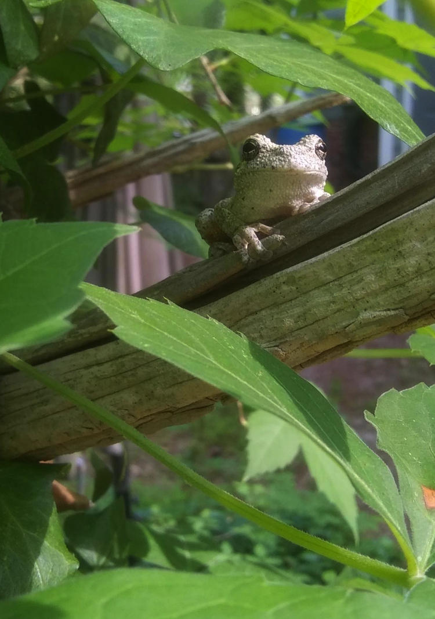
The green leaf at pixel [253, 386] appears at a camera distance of 17.1 centimetres.
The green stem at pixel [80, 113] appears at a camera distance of 25.8 centimetres.
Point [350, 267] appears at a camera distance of 21.6 centimetres.
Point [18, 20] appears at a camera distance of 22.3 centimetres.
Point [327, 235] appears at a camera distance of 22.5 centimetres.
